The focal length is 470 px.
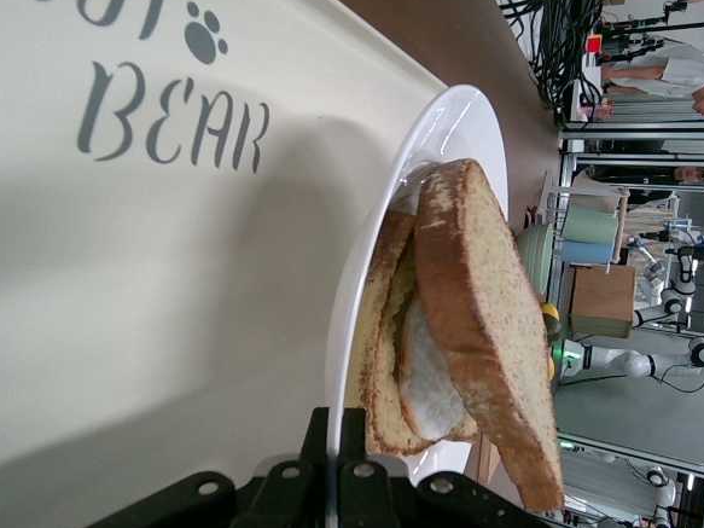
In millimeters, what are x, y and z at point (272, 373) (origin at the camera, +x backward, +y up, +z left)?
(-223, -52, 38)

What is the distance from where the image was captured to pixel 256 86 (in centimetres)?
19.1

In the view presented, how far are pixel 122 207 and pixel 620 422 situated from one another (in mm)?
2492

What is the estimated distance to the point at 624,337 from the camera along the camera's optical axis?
2.521 m

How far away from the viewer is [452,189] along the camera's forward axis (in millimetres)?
184

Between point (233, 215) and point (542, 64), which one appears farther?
point (542, 64)

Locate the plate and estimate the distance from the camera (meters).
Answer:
(460, 126), 0.226 meters

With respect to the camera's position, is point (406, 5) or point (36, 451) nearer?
point (36, 451)

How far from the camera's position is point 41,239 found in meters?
0.127

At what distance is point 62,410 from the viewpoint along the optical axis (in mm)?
137

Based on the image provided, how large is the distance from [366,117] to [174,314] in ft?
0.543

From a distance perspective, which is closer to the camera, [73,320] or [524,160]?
[73,320]

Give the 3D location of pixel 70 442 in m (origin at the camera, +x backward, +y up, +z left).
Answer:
(-0.140, -0.053, 0.083)

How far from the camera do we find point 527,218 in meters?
0.855

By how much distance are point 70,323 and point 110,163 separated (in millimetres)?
48

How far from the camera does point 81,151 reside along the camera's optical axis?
5.24 inches

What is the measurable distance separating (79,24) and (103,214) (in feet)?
0.171

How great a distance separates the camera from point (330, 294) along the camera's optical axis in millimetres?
261
